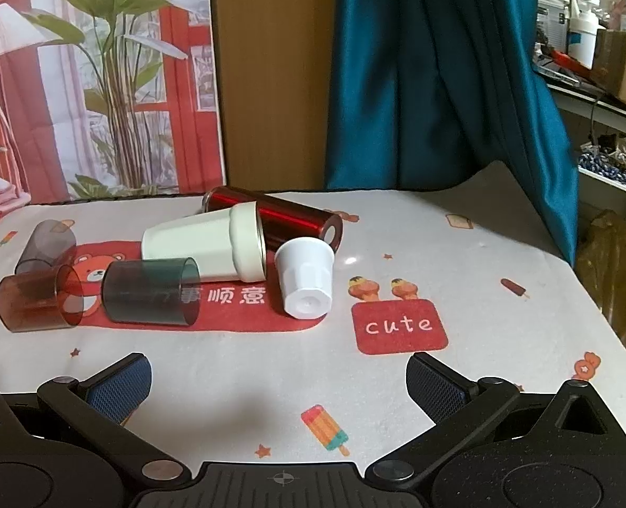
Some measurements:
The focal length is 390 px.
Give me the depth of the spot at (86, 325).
Approximately 383 millimeters.
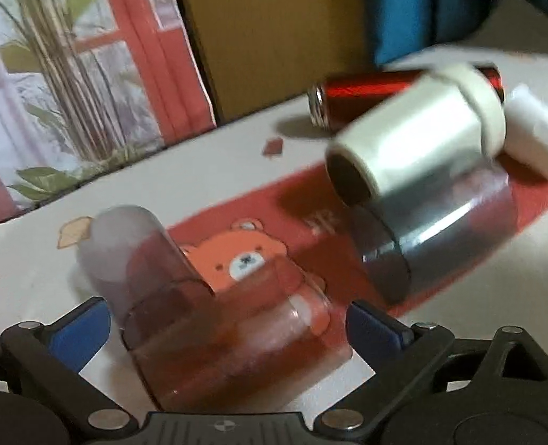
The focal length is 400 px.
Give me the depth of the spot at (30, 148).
Approximately 512 millimeters.
